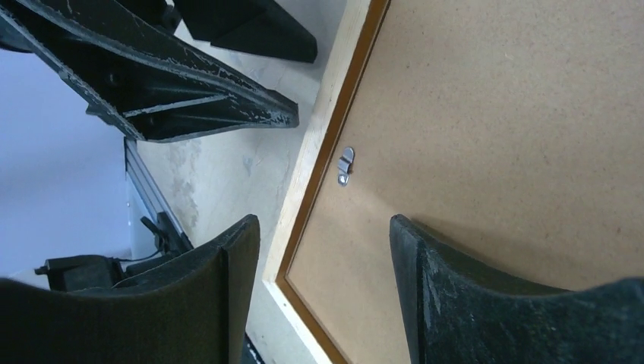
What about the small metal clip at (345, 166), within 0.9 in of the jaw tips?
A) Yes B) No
B) No
